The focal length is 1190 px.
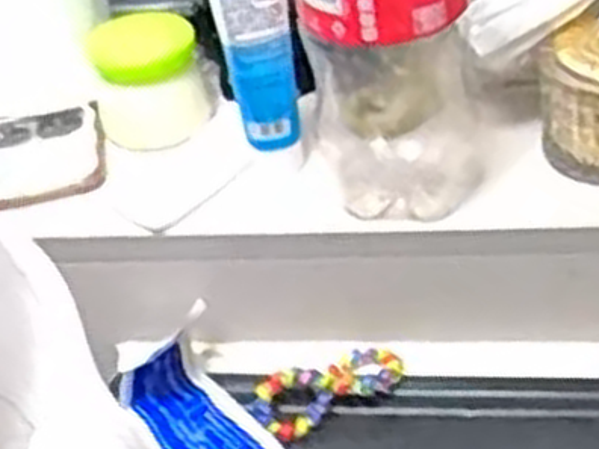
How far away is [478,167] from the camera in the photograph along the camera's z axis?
610 mm

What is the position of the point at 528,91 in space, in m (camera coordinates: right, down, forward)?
(0.126, -0.073, 0.645)

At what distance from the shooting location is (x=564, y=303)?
588 millimetres

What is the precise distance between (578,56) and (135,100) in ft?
0.800

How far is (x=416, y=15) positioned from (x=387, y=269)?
144 millimetres

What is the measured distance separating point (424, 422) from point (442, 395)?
18 millimetres

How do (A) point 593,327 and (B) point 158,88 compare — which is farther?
(B) point 158,88

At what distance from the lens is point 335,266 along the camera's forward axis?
23.98 inches

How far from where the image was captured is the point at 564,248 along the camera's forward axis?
56.9 cm

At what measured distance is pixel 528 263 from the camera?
1.899 ft

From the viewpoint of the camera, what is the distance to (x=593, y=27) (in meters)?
0.577

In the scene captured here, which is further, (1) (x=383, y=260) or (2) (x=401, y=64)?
(2) (x=401, y=64)

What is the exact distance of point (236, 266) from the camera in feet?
2.017

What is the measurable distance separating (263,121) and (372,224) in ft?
0.255

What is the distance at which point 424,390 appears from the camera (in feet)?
2.010

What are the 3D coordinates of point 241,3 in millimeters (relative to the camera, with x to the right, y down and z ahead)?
(-28, -106, 577)

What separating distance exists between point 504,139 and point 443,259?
77 mm

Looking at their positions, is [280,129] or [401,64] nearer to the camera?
[280,129]

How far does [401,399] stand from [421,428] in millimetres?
19

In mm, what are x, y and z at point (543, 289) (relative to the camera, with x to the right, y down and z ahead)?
(122, 33, 586)

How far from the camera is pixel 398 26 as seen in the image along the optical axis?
0.517 meters
